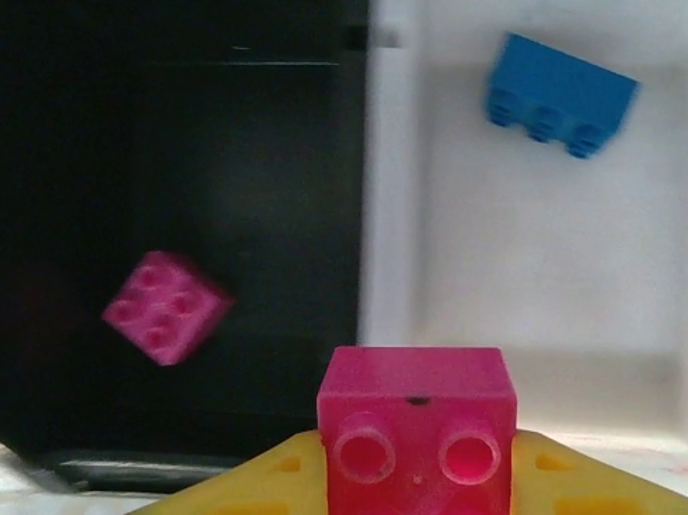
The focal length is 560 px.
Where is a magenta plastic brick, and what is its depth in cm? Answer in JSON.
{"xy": [418, 436], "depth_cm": 8.5}
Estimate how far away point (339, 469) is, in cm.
8.4
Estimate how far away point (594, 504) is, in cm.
7.1
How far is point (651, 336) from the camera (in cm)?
21.1
